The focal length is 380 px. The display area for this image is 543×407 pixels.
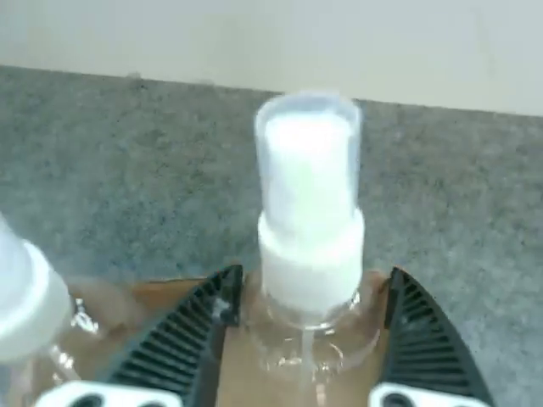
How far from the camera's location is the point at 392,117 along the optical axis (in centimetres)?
27.4

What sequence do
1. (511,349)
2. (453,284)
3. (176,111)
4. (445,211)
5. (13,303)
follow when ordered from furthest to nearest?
(176,111)
(445,211)
(453,284)
(511,349)
(13,303)

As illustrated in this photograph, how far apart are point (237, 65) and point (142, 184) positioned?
11.7 cm

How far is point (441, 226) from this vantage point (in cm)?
21.9

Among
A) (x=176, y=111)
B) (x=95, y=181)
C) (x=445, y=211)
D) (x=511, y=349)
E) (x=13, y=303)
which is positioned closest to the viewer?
(x=13, y=303)

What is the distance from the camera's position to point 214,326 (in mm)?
99

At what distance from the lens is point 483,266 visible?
0.667 ft

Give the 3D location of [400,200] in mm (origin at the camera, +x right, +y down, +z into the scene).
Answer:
(72, -2, 232)

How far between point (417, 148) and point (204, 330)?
205 millimetres

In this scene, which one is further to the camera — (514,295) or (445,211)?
(445,211)

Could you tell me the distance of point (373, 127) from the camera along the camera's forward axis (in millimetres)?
270

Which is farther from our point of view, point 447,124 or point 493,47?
point 447,124

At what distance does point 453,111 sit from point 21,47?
1.177ft

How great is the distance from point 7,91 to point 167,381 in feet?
1.146

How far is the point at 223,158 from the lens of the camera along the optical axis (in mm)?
262

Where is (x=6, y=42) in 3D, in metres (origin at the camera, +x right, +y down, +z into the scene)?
(-0.238, -0.140, 0.329)

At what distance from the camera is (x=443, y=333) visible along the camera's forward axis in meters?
0.090

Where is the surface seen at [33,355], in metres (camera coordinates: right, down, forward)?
(-0.058, 0.036, 0.090)

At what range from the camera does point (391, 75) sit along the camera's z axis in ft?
0.891

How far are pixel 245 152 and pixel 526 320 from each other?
188 millimetres

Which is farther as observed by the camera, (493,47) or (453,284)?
(493,47)

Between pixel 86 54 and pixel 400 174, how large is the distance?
10.69 inches

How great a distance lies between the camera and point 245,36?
0.898ft
